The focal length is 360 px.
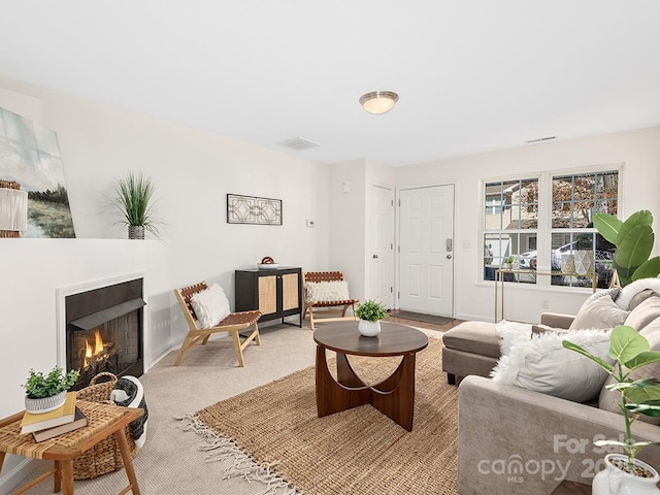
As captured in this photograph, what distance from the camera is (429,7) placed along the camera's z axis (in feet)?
6.23

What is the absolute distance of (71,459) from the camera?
4.25 ft

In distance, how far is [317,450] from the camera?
1986 mm

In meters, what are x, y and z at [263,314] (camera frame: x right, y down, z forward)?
(-0.79, 0.79, 4.22)

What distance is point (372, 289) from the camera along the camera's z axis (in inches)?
215

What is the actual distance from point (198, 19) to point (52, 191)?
1784 mm

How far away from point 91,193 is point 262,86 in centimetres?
176

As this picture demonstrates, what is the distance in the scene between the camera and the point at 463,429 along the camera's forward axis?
61.4 inches

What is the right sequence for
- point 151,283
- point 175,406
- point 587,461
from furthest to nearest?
point 151,283 > point 175,406 > point 587,461

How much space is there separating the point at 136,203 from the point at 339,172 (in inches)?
123

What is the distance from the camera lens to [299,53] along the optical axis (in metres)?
2.36

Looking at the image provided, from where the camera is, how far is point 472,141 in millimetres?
4461

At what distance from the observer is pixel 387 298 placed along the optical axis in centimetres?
584

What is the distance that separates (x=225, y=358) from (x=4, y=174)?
88.9 inches

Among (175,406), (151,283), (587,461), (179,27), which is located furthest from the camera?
(151,283)

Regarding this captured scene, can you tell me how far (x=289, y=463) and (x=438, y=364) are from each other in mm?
1936

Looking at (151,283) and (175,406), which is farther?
(151,283)

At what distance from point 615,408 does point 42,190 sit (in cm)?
361

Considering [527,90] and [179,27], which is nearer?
[179,27]

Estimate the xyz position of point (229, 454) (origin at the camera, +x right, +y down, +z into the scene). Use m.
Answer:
(-0.55, 1.14, 1.96)

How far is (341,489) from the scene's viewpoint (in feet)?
5.53

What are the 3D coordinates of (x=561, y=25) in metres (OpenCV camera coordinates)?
(1.34, -1.28, 2.05)

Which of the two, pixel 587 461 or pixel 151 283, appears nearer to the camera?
pixel 587 461
